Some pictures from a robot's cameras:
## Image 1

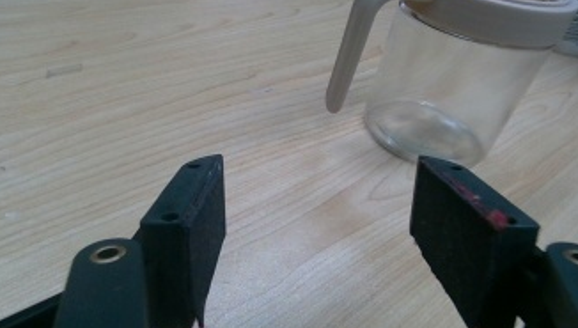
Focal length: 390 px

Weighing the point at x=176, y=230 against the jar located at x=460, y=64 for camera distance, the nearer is the point at x=176, y=230.
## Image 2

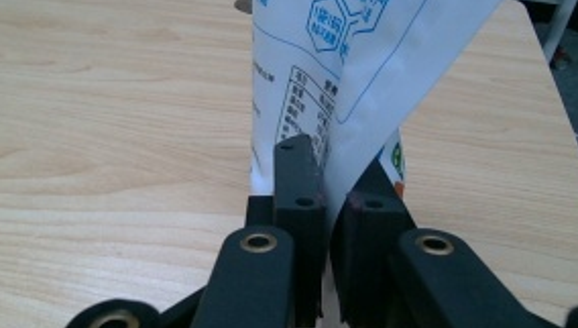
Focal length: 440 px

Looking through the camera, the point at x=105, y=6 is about 0.416m away.
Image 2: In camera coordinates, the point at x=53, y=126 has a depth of 0.277m.
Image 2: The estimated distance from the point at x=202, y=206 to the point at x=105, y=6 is 0.287m.
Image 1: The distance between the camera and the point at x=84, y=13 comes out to 0.309m.
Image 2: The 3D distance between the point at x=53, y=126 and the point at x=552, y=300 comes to 0.286m.
